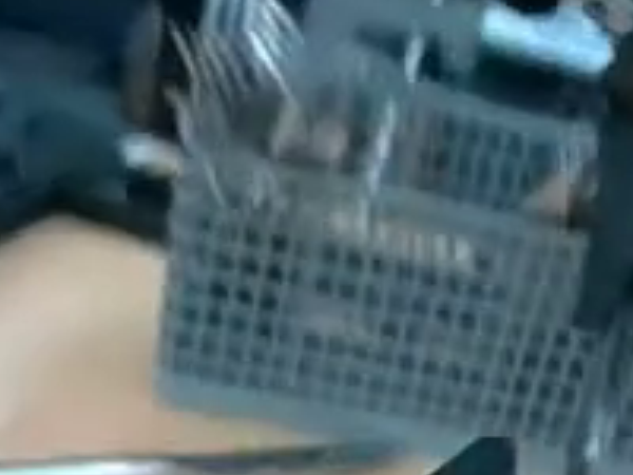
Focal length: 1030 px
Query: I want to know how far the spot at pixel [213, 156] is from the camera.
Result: roughly 17.4 inches
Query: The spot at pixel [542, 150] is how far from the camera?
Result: roughly 19.2 inches
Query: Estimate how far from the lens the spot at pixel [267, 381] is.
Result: roughly 19.5 inches
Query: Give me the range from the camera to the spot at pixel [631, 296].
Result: roughly 10.2 inches
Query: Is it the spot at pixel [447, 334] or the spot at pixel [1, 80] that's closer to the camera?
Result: the spot at pixel [447, 334]
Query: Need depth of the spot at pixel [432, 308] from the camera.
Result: roughly 18.5 inches
